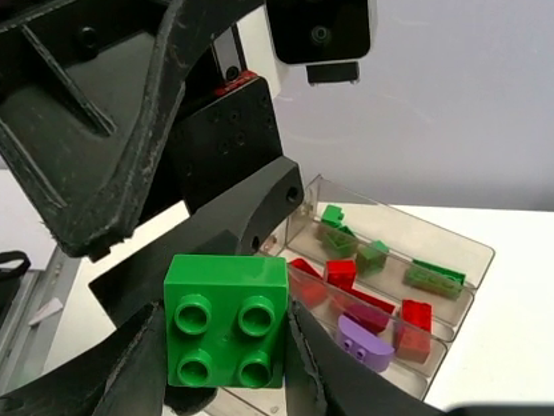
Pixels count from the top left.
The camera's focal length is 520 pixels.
Question: What's the distance from my viewpoint to the point at x=71, y=210?
Options: 10.5 centimetres | 43.6 centimetres | 21.4 centimetres
Answer: 10.5 centimetres

Question: Estimate how far from the lens the point at x=321, y=31 is.
Options: 22.1 centimetres | 83.1 centimetres | 42.9 centimetres
Answer: 22.1 centimetres

Question: What distance is the point at x=95, y=274 from the camera at?
Options: 39.0 centimetres | 59.5 centimetres | 90.8 centimetres
Answer: 59.5 centimetres

Question: Check: the point at x=342, y=316 nearer than 40 centimetres to camera?
Options: Yes | No
Answer: No

Question: Has the point at x=461, y=147 got more than 50 centimetres of space between it and the camera?
Options: No | Yes
Answer: Yes

Question: Depth order question: does the point at x=333, y=34 come after the point at x=56, y=314 going away from the camera?
Options: No | Yes
Answer: No

